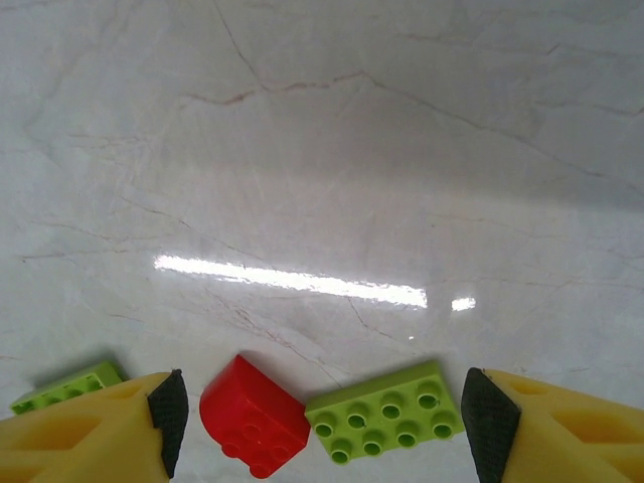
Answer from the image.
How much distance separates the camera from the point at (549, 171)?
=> 5.4 in.
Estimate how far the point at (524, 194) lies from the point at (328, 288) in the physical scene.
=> 3.2 in.
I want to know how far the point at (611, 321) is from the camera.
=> 5.9 in.
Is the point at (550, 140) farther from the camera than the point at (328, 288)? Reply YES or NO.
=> NO.
